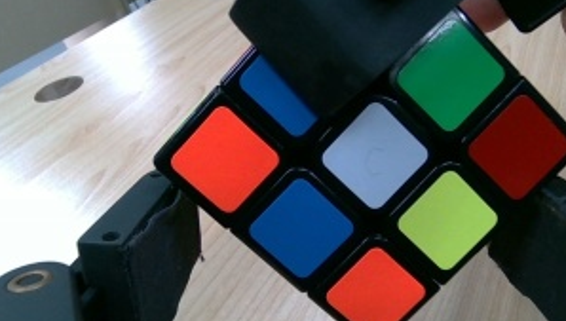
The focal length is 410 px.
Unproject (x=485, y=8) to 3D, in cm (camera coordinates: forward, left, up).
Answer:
(11.8, -5.9, 4.4)

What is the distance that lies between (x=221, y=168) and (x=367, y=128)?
0.088 feet

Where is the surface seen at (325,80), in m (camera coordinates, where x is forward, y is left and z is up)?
(0.063, -0.007, 0.012)

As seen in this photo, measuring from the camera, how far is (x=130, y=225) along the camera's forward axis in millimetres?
73

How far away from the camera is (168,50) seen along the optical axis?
0.450 m

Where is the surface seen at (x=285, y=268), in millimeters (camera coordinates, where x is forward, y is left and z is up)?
(77, -1, -21)

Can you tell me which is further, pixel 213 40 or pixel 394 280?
pixel 213 40

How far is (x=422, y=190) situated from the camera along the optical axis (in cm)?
7.3

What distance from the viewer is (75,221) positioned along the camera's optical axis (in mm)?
261

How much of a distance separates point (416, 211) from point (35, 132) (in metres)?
0.376

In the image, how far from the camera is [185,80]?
0.386m

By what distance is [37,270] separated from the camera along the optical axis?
69 mm

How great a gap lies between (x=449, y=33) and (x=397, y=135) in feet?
0.061

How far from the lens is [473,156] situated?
0.236 ft

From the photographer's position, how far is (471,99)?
0.228ft

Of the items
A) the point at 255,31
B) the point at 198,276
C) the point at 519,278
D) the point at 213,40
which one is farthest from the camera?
the point at 213,40

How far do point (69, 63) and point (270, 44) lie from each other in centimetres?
48.4

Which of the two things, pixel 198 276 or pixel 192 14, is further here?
pixel 192 14

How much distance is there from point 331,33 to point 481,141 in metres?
0.034

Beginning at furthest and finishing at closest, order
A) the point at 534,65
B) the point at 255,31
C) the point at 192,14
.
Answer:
1. the point at 192,14
2. the point at 534,65
3. the point at 255,31

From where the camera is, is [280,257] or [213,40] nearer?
[280,257]

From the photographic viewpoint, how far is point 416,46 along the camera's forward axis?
68 mm

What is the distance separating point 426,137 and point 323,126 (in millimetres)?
18
